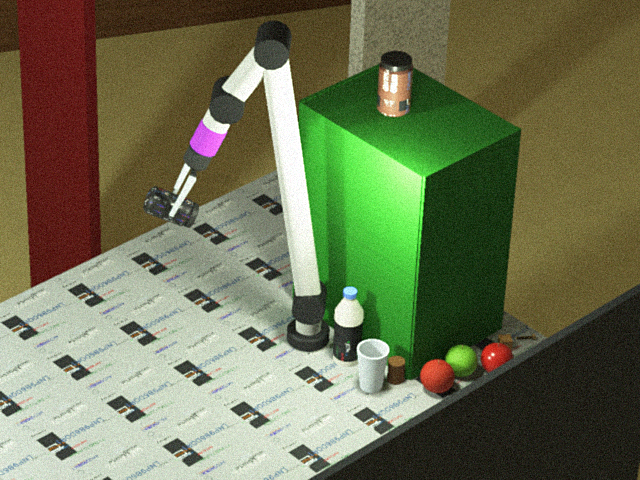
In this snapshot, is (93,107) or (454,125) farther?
(93,107)

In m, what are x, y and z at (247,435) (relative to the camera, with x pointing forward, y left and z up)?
(5.194, 0.161, -0.433)

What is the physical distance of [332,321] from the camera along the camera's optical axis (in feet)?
18.08

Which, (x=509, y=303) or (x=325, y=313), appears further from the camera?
(x=509, y=303)

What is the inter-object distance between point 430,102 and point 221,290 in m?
0.73

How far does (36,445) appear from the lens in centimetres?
514.3

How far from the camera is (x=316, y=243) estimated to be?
17.844ft

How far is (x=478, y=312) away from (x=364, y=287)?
28.3cm

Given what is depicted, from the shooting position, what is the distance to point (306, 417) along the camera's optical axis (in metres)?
5.25

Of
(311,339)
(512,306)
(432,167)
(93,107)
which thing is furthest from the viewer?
(512,306)

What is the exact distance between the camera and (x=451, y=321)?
5.38 meters

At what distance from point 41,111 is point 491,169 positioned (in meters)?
1.93

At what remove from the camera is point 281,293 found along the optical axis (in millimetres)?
5627

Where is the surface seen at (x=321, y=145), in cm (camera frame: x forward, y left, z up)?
(527.9, -0.3, 21.3)

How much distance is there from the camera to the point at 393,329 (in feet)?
17.52

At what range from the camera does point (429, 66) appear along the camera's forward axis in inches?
292.20

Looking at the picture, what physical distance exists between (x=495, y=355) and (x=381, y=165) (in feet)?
1.79
